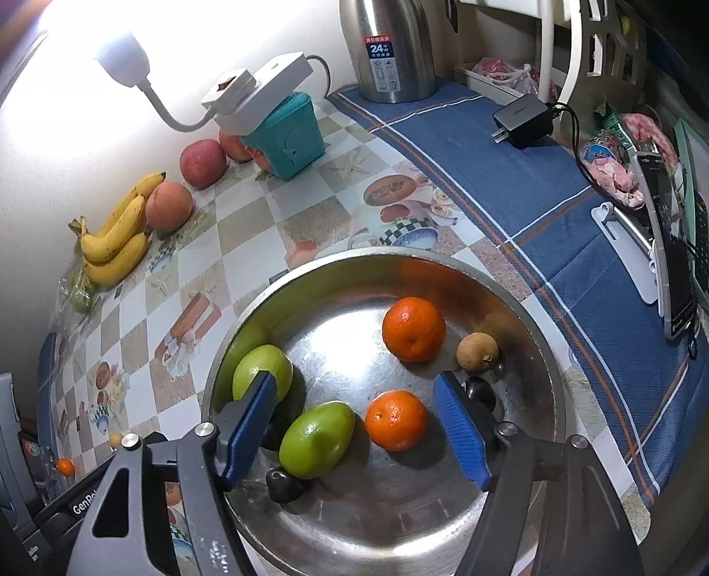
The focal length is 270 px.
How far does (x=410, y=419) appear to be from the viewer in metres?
0.137

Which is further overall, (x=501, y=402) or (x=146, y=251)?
(x=146, y=251)

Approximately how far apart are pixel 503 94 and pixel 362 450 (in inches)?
20.73

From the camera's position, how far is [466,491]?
0.134 m

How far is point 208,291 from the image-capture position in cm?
24.6

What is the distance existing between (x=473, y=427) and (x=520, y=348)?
9.9 centimetres

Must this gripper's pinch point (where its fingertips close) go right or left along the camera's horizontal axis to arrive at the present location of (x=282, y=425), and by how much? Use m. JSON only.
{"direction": "left", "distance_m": 0.050}

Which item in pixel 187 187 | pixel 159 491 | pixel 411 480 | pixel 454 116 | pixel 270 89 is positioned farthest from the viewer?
pixel 187 187

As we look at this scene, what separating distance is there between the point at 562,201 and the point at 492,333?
17.4cm

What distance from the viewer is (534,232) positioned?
0.193 meters

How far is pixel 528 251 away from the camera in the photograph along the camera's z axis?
7.40 inches

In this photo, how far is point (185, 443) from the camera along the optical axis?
63mm

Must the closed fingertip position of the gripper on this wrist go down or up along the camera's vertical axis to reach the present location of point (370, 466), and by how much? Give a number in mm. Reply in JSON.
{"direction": "down", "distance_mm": 70}

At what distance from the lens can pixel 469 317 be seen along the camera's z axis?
0.171 metres

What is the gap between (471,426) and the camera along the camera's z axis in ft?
0.236

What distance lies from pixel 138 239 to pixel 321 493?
0.395m

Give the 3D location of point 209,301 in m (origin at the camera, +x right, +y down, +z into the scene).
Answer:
(-0.141, -0.004, 0.241)

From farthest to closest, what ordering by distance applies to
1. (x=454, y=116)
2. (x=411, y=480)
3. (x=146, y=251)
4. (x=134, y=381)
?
(x=146, y=251)
(x=454, y=116)
(x=134, y=381)
(x=411, y=480)

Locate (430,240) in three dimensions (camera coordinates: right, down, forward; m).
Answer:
(0.063, -0.053, 0.212)

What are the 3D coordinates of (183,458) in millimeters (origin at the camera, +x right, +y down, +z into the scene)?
(-48, 43, 57)

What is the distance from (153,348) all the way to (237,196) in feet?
0.687

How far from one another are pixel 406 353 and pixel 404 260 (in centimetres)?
6.1

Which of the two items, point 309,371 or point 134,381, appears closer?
point 309,371

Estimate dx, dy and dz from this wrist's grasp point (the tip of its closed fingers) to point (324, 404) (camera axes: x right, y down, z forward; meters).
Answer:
(-0.019, 0.025, 0.031)

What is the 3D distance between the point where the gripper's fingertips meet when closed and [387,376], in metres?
0.056

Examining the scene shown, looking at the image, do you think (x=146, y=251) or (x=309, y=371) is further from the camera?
(x=146, y=251)

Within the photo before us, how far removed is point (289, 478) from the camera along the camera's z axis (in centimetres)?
14.9
